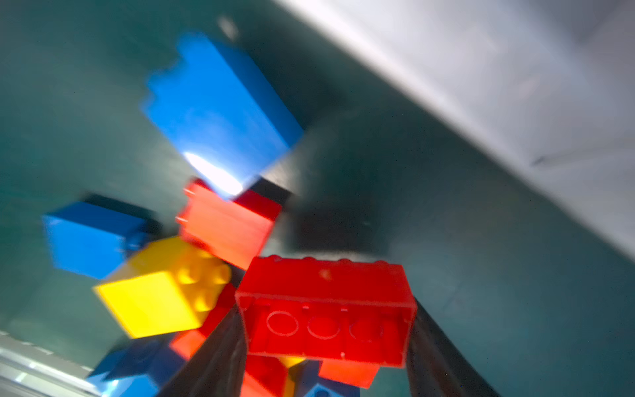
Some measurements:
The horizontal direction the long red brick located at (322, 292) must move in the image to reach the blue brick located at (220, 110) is left.
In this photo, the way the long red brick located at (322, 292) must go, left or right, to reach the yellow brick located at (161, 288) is left.
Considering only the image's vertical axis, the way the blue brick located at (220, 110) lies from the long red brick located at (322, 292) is up.
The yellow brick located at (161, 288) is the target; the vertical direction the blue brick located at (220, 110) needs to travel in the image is down.
